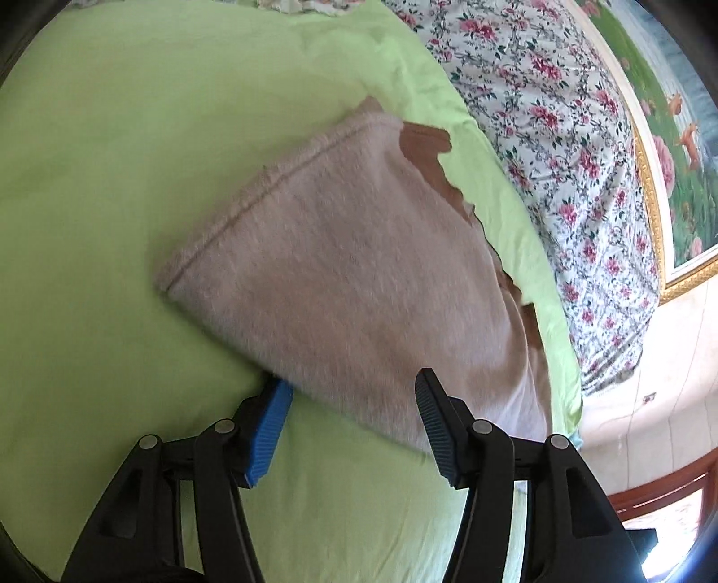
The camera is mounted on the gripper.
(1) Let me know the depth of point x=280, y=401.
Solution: Around 10.0 centimeters.
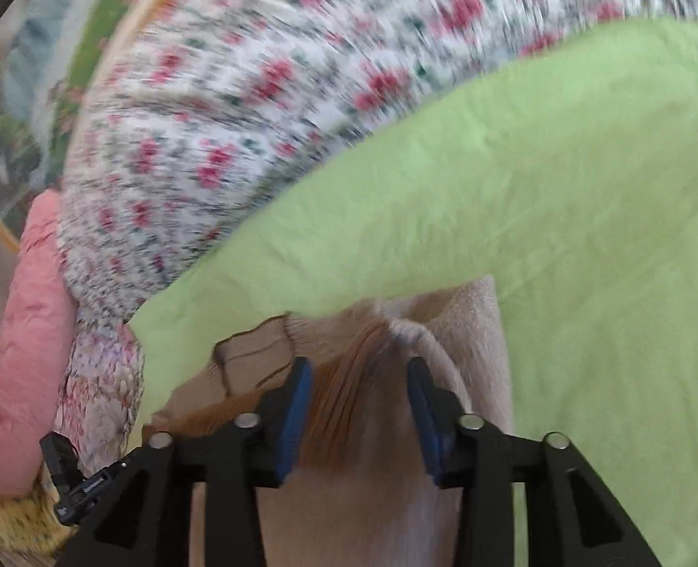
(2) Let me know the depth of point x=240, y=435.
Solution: Around 7.3 centimeters.
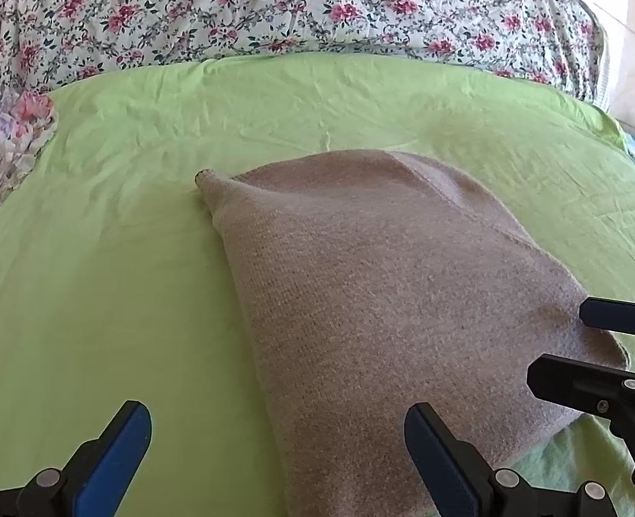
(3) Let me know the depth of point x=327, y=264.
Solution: Around 20.9 centimeters.
